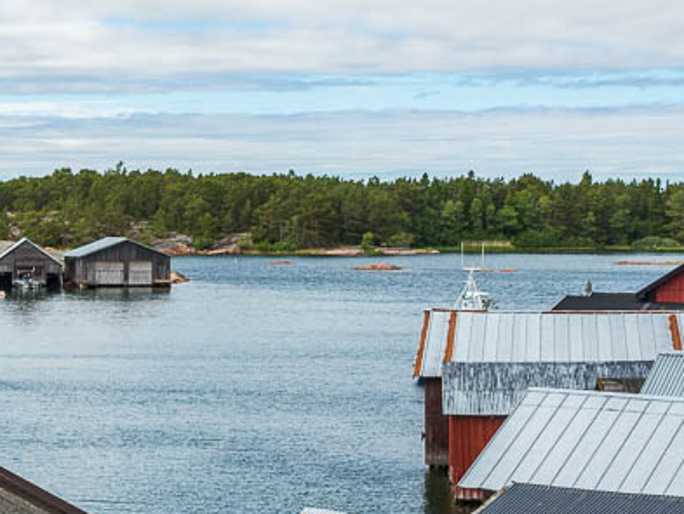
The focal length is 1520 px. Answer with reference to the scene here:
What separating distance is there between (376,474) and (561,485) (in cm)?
1872

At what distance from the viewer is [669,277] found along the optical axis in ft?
246

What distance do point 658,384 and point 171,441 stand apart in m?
20.9

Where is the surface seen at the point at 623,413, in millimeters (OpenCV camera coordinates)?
(5196, 2917, 28705)

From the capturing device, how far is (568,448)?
91.8 ft

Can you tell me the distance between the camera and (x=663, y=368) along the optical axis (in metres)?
37.0

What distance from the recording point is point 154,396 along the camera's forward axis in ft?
215

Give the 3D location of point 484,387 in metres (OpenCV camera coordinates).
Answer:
(3.81, 3.52, 41.34)

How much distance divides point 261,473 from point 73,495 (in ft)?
21.5

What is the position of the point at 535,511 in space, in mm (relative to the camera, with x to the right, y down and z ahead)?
(3059, 4050, 24437)

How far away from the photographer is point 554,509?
2448 centimetres

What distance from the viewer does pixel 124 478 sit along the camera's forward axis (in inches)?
1758

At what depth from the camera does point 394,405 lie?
6226 centimetres

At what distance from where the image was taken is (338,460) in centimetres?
4789

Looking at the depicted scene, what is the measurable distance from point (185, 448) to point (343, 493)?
9976 millimetres

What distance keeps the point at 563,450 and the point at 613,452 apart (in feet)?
3.28

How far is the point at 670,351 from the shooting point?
41957mm
